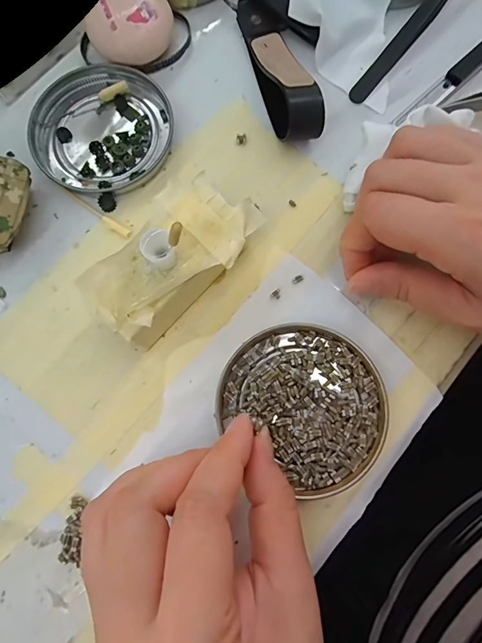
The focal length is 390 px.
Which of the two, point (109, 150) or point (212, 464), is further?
point (109, 150)

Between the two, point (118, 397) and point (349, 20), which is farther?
point (349, 20)

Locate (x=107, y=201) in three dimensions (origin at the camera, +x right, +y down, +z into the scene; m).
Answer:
(-0.073, -0.066, 0.215)

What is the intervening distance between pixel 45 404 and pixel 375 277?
176mm

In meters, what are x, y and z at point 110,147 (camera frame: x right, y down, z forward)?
(-0.074, -0.099, 0.222)

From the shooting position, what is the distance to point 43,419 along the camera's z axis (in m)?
0.199

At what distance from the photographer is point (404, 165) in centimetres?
17.5

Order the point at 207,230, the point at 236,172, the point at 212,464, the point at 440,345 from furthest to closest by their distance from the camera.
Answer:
the point at 236,172 > the point at 440,345 > the point at 207,230 > the point at 212,464

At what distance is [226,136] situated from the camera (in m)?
0.225

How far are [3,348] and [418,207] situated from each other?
211 millimetres

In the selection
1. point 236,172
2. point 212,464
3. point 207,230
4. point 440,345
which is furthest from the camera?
point 236,172

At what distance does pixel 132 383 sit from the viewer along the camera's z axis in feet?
0.654

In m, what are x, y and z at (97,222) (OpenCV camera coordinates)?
(-0.079, -0.055, 0.216)

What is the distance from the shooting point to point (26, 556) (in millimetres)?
184

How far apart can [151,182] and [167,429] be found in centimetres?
13.5

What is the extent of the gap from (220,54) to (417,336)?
0.665 feet

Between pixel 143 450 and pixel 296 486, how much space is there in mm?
76

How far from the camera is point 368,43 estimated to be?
23.2 centimetres

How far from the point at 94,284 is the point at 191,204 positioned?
2.27 inches

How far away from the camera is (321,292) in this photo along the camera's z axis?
205 millimetres

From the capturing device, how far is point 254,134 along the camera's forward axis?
22.5 centimetres

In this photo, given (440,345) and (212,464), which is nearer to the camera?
(212,464)

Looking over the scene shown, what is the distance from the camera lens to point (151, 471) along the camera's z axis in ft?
0.460
